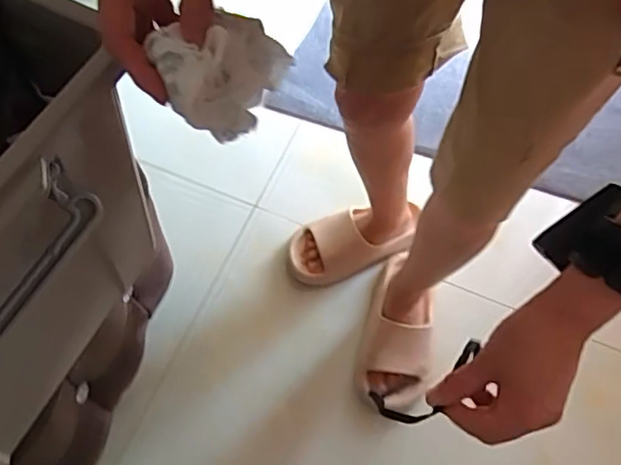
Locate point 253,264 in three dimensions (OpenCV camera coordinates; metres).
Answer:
(-0.100, 0.056, 1.031)

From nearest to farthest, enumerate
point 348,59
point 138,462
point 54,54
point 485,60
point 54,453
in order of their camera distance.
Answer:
point 54,54
point 485,60
point 348,59
point 54,453
point 138,462

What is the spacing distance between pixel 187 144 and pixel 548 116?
67.4 centimetres

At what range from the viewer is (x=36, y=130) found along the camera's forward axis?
1.153ft

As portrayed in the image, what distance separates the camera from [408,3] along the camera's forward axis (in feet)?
1.892

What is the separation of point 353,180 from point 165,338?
1.519 ft

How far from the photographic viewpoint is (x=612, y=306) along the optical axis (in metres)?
0.378

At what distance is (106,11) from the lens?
0.332 meters

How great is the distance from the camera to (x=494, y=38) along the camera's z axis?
1.691 ft

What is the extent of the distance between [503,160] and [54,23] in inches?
15.30

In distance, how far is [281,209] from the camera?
3.562 ft

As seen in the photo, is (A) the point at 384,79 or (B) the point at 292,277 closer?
(A) the point at 384,79

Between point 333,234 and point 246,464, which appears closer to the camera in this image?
point 246,464

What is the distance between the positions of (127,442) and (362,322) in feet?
1.326

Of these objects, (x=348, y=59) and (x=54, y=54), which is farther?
(x=348, y=59)

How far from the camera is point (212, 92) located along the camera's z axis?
0.341 m

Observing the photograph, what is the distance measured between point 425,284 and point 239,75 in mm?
625

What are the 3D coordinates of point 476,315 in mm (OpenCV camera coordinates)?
(274, 138, 994)

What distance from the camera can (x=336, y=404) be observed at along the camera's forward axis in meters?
0.943

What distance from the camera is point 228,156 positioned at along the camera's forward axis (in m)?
1.061

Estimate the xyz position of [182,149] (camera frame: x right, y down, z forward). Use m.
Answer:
(-0.220, -0.144, 1.016)

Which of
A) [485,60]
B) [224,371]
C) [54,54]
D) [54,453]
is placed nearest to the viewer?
[54,54]

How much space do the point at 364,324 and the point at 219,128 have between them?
67.2cm
